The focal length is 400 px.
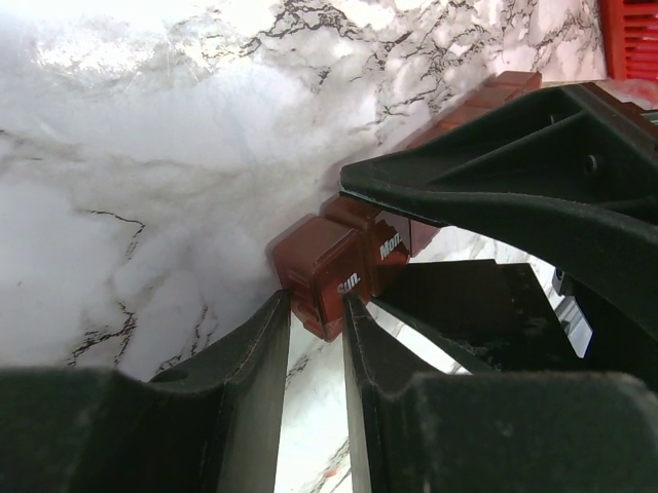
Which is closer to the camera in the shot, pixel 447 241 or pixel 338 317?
pixel 338 317

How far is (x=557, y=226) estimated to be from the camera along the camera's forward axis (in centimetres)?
9.3

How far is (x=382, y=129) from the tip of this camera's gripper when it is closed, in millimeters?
83

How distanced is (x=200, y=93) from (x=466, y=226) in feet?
0.28

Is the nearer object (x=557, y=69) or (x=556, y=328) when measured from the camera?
(x=556, y=328)

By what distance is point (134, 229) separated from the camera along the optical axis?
11.0cm

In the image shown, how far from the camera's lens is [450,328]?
15.1cm

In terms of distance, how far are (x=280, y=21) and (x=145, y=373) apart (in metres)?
0.12

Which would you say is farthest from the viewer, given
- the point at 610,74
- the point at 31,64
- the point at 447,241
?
the point at 610,74

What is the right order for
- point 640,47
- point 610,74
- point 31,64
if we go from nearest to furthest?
point 31,64 < point 640,47 < point 610,74

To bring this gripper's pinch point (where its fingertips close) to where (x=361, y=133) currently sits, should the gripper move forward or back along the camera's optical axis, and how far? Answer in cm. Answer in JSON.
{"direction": "forward", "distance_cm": 1.9}

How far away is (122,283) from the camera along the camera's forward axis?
11.1 cm

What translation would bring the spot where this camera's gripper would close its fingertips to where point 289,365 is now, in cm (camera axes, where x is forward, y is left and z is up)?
(2.1, 1.2, -2.9)

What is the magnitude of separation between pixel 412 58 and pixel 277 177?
93 mm

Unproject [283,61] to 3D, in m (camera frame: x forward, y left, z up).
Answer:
(0.132, 0.016, 0.063)

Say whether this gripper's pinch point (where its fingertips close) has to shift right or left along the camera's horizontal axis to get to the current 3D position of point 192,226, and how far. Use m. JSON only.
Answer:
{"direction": "left", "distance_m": 0.036}

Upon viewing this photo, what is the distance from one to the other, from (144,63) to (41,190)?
40 mm

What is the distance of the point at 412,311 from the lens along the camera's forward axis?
159 millimetres

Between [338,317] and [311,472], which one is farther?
[311,472]

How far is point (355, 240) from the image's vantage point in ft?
0.47

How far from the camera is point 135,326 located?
0.382ft

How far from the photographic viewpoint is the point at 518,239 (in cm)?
10.4

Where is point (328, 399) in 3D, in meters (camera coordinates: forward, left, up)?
(0.197, 0.002, -0.072)

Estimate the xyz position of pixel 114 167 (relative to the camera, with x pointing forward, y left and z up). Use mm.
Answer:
(103, 56, 21)

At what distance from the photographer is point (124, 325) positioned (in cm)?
11.4

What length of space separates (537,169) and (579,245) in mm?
42

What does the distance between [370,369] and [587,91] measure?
0.11 metres
